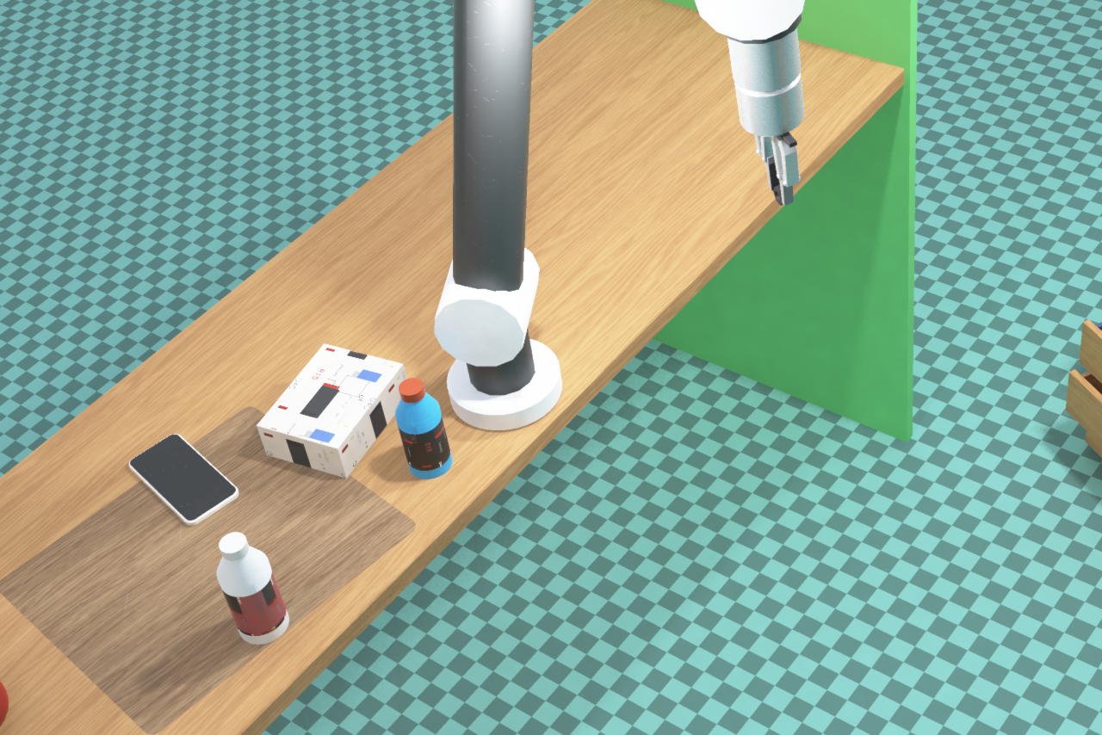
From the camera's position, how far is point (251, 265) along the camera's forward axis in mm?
3784

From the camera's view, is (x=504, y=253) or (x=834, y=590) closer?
(x=504, y=253)

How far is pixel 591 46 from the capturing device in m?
2.77

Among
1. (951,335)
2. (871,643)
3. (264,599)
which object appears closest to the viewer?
(264,599)

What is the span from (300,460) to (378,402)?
4.69 inches

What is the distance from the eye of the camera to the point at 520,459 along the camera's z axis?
2116mm

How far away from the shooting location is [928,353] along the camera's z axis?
10.819 feet

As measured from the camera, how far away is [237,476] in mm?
2147

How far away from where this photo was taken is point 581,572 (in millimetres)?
3010

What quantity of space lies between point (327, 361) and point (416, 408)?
0.719ft

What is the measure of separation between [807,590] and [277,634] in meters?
1.22

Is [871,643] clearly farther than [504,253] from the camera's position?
Yes

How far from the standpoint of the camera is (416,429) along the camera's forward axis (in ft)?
6.70

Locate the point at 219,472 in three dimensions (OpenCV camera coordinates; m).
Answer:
(-0.411, 0.131, 2.144)

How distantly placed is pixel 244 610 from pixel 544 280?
0.68 meters

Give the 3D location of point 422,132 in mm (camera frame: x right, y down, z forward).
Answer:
(-304, -556, 4076)

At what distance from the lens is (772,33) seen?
1693 mm
